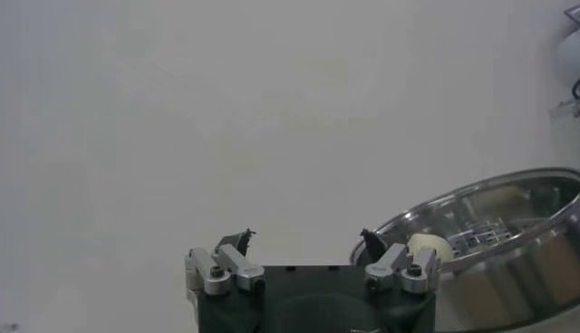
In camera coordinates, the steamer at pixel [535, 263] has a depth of 267 mm.
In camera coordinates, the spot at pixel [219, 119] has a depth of 717 mm.
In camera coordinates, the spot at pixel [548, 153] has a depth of 803 mm.
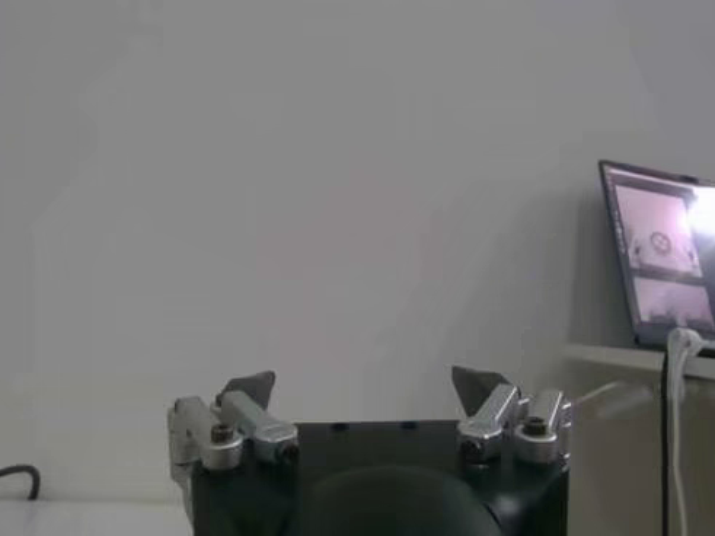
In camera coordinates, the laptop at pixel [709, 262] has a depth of 638 mm.
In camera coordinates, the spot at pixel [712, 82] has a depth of 784 mm.
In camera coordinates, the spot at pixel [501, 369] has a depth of 648 mm.
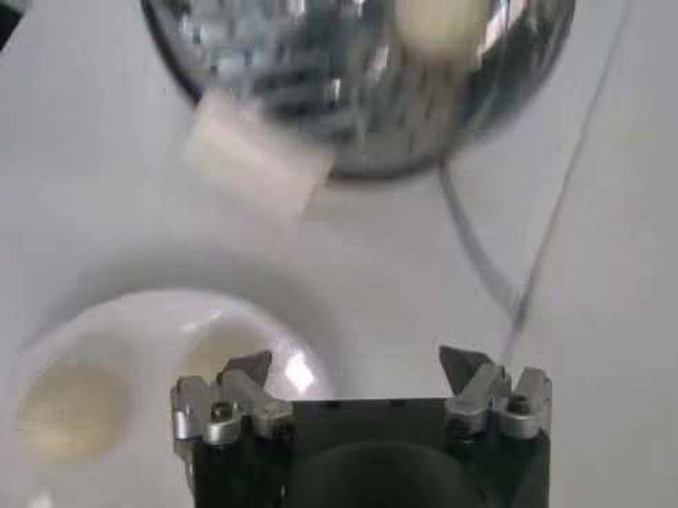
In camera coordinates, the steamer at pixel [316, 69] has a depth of 333 mm.
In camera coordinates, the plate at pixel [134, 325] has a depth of 420 mm.
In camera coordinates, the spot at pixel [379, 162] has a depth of 327 mm.
